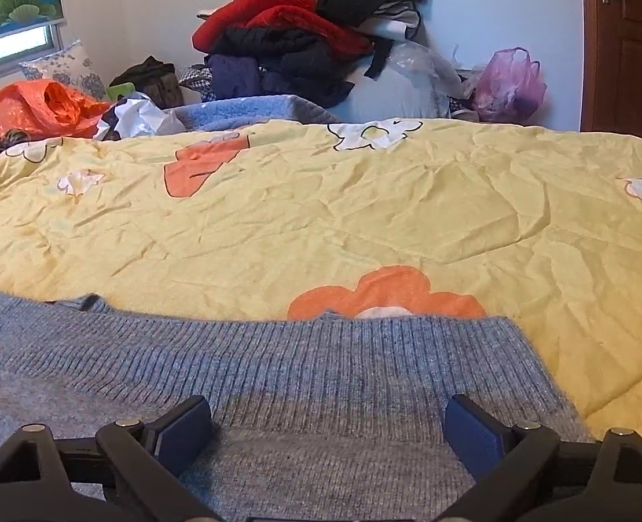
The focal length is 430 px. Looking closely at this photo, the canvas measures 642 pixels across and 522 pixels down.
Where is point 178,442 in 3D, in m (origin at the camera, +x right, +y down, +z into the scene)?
(-0.038, 0.047, 0.103)

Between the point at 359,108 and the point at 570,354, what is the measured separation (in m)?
1.51

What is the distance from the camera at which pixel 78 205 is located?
0.39m

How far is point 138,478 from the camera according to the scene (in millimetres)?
66

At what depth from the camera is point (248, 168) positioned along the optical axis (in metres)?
0.41

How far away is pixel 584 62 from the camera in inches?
62.95

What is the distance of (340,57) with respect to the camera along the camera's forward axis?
1.49 meters

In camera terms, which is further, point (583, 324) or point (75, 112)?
point (75, 112)

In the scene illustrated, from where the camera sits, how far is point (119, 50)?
2.35 metres

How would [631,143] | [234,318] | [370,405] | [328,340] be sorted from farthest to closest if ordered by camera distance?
1. [631,143]
2. [234,318]
3. [328,340]
4. [370,405]

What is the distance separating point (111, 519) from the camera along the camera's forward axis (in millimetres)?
52

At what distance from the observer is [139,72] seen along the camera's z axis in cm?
226.3

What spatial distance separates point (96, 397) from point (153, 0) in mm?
2825

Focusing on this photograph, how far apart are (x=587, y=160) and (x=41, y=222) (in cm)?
54.0

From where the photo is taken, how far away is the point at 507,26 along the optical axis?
1.67 m

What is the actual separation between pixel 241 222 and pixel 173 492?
0.856 ft

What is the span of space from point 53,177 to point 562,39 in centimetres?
206.2

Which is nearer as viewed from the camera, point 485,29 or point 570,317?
point 570,317

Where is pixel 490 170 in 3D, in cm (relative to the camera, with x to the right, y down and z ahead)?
(14.0, -7.8, 33.5)

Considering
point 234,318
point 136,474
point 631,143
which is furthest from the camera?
point 631,143

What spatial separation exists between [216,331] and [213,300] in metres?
0.04

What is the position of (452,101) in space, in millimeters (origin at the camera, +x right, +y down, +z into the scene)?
(529, -659, 1624)

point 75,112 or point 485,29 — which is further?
point 485,29
